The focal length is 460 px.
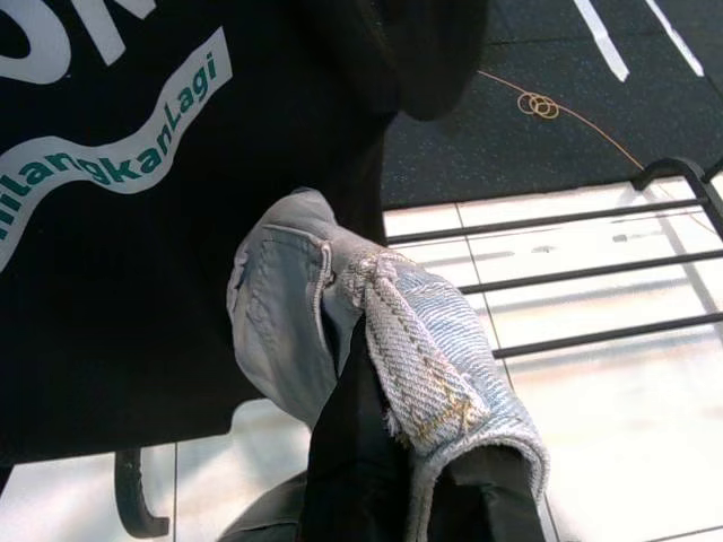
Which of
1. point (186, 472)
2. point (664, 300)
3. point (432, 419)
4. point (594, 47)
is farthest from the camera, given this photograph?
point (594, 47)

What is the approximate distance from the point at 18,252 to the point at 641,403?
90.9 centimetres

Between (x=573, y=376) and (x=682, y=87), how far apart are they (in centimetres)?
84.2

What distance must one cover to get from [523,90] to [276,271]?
1119mm

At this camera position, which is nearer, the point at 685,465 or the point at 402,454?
the point at 402,454

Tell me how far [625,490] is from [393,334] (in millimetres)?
852

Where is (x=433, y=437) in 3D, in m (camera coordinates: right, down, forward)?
(0.009, 0.022, 0.060)

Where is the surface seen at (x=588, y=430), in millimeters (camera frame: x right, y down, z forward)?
(373, 274, 773)

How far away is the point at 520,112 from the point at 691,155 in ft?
1.321

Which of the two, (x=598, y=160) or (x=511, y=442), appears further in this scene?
(x=598, y=160)

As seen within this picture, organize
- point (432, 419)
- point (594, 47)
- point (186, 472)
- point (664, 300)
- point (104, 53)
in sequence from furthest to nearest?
point (594, 47) > point (664, 300) > point (186, 472) > point (104, 53) > point (432, 419)

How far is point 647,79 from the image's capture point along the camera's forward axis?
3.774 ft

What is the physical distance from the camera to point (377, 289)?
85 millimetres

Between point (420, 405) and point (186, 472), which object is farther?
point (186, 472)

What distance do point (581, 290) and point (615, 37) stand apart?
0.767m

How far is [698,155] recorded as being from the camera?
3.453 feet

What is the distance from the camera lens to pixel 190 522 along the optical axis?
678 millimetres

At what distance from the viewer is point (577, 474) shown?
73.9 cm

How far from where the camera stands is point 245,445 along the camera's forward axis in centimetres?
73.3

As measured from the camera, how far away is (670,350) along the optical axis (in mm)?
857

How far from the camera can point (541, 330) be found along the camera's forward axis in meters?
0.850

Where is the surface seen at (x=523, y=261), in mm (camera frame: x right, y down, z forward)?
(309, -15, 909)

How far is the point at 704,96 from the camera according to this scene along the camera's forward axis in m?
1.138
